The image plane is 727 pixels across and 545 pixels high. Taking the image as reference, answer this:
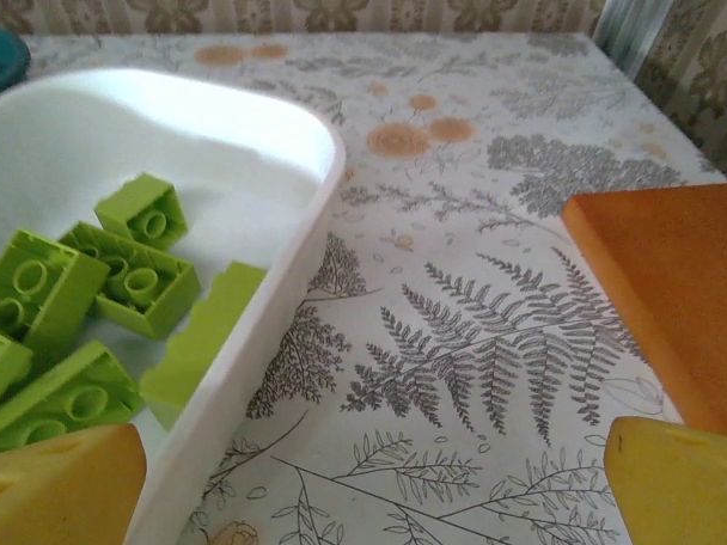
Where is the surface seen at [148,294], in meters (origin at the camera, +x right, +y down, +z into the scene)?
(-0.089, 0.009, 0.193)

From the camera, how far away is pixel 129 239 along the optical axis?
211mm

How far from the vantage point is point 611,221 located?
24.4cm

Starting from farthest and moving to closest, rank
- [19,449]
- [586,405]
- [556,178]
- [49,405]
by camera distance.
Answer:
[556,178] > [586,405] > [49,405] > [19,449]

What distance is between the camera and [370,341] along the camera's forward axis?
0.212 meters

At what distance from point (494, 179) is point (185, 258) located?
0.613 feet

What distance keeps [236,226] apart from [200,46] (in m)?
0.232

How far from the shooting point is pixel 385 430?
0.606 feet

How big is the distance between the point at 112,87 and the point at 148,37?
20.8 centimetres

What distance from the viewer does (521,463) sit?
7.02 inches

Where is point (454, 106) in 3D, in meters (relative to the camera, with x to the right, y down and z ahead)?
(0.068, -0.124, 0.346)

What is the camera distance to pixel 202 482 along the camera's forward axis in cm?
15.4

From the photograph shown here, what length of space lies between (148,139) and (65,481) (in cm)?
21.7

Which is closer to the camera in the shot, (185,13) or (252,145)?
(252,145)

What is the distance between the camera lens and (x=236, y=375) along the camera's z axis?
0.445 feet

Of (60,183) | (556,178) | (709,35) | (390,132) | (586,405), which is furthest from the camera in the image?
(709,35)

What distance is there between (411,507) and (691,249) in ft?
0.625

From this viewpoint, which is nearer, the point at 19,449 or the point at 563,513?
the point at 19,449

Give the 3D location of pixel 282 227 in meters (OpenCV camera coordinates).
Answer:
(-0.043, -0.024, 0.247)

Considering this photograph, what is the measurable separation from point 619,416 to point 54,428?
214 mm

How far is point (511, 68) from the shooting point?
0.390 meters

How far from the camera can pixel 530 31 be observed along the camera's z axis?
18.04 inches

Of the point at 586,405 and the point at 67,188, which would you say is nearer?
the point at 586,405
